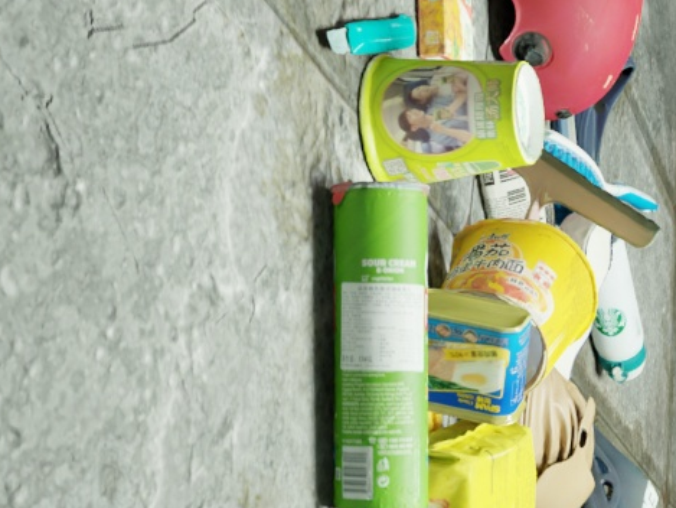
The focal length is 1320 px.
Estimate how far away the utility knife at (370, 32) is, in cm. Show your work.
Edge pixels: (326, 42), (416, 31)
Actual span across the view ~ 7.0 cm
Apparent span = sqrt((416 - 326)**2 + (42 - 31)**2) = 91 px
Distance = focal length * actual span / apparent span = 1320 * 7.0 / 91 = 101.5 cm
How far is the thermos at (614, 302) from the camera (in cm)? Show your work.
Edge pixels: (612, 242), (636, 377)
Actual span across the view ~ 17.0 cm
Apparent span = sqrt((636 - 612)**2 + (377 - 242)**2) = 137 px
Distance = focal length * actual span / apparent span = 1320 * 17.0 / 137 = 163.8 cm
